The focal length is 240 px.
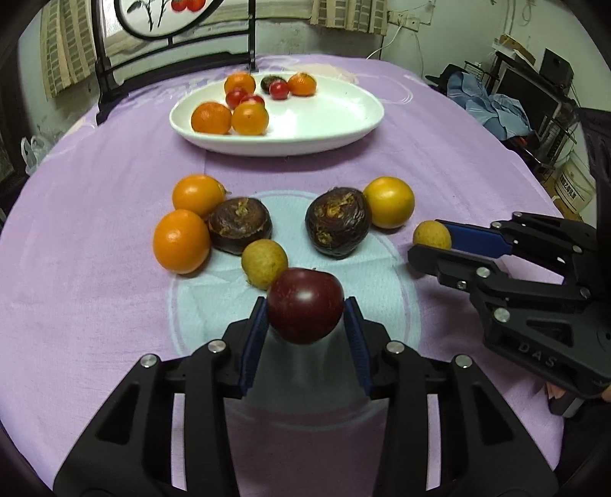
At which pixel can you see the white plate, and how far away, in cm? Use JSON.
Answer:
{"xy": [325, 126], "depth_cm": 24.1}

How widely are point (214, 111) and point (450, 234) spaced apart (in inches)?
8.92

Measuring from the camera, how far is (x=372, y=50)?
2.713ft

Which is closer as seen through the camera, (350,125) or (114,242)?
(114,242)

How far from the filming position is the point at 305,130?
0.764ft

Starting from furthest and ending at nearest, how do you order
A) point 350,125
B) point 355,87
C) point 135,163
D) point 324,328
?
point 355,87
point 350,125
point 135,163
point 324,328

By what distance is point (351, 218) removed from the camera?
0.443 feet

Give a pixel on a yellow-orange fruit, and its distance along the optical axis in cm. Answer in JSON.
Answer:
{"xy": [390, 202], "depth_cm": 14.4}

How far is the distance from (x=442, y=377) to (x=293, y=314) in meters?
0.07

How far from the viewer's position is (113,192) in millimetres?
171

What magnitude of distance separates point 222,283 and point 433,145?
0.28m

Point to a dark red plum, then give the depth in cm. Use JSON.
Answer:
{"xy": [304, 303], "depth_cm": 9.7}

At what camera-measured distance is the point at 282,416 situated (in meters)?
0.09

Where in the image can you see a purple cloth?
[95,286]

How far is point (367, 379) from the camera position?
0.222ft

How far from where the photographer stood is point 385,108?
0.963 feet

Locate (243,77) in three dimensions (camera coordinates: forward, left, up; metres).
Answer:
(0.254, 0.084, 0.225)

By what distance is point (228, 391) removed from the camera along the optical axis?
63 mm

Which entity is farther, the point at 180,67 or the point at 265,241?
the point at 180,67

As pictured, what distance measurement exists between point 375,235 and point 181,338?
144 mm

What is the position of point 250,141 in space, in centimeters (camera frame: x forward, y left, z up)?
(16.1, 4.1, 7.6)
